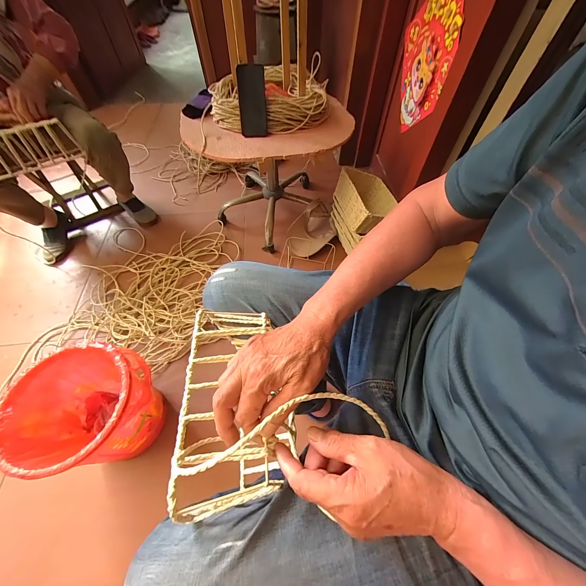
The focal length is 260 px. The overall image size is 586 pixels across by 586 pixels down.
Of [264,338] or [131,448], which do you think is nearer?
[264,338]

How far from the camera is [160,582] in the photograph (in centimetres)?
23.5

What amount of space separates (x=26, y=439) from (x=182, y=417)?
19.55 inches

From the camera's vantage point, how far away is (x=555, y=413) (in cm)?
19.6

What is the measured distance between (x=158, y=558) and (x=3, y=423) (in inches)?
19.21

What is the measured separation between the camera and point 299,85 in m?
0.854

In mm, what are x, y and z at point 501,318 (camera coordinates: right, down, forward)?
(206, 26, 258)

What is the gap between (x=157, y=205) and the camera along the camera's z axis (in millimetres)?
1186

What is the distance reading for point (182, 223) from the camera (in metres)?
1.163

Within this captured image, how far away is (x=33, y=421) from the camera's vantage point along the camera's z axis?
21.37 inches

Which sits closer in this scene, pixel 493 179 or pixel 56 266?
pixel 493 179

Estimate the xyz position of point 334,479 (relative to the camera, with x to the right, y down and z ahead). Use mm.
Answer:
(38, 170, 237)

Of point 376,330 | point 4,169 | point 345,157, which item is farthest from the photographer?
point 345,157

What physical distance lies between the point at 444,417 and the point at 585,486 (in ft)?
0.336

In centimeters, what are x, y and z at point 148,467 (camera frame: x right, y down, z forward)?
(-38.5, 46.4, 69.6)

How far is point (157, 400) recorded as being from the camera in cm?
68.4

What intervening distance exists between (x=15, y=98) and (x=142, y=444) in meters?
0.958

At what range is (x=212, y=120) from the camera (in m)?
0.776

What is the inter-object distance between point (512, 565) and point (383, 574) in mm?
114

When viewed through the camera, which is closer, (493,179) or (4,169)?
(493,179)

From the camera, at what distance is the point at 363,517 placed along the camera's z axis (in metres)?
0.217

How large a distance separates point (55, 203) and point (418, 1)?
1494 mm

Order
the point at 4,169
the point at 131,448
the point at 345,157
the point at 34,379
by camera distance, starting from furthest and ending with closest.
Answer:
the point at 345,157
the point at 4,169
the point at 131,448
the point at 34,379
